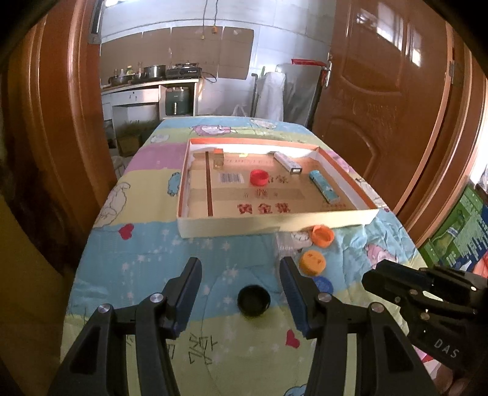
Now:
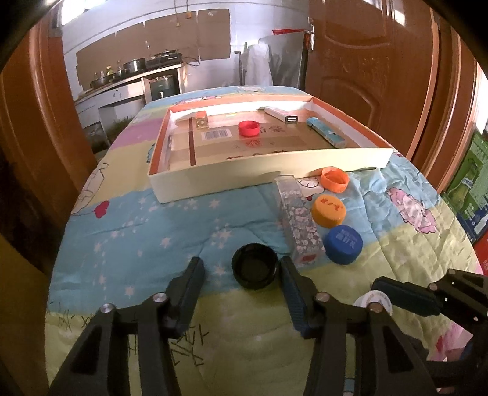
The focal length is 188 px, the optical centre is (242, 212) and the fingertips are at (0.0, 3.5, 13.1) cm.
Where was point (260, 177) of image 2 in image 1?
[263, 229]
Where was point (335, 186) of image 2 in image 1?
[321, 243]
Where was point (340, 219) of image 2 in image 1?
[319, 271]
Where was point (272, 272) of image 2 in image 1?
[265, 306]
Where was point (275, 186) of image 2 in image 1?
[274, 239]
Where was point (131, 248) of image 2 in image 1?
[157, 274]
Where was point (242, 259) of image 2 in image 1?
[244, 295]
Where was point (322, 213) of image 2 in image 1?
[307, 265]
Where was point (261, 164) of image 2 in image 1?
[266, 222]
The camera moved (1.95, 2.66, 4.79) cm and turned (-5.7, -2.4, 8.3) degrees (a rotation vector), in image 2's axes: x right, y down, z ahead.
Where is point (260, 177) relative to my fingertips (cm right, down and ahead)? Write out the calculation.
In image 1: (263, 229)
Lens distortion: small
Corrected for the turn = (263, 229) rotated by (5.7, 2.4, -8.3) degrees = (272, 207)
Parallax in y = 207 - 177 = 30 px
Pixels from centre = 207 - 212 = -5 px
Depth = (focal length * move down - pixels from centre * move ahead) / parallax = (188 * 2.66 - (-5) * 4.79) / 30 = (500.08 - (-23.95)) / 30 = 524.03 / 30 = 17.5 cm
Right of the camera = (x - centre x) * depth / focal length = (260 - 242) * 17.5 / 188 = 1.7 cm
Down from the camera = (y - centre y) * depth / focal length = (177 - 212) * 17.5 / 188 = -3.3 cm
From the fingertips = (right, down, depth) - fingertips = (1.7, -3.3, 17.5) - (0.0, 3.5, 13.1) = (1.7, -6.8, 4.4) cm
Between the fingers? no
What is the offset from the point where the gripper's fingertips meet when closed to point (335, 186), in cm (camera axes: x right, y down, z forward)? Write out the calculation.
In image 1: (321, 243)
Lens distortion: too large to triangulate
Depth by eye ≈ 16.6 cm
Right of the camera ≈ 9.2 cm
Down from the camera ≈ -2.5 cm
From the fingertips = (right, down, depth) - fingertips = (9.2, -2.5, 16.6) - (0.0, 3.5, 13.1) = (9.2, -6.0, 3.5) cm
Between the fingers? no
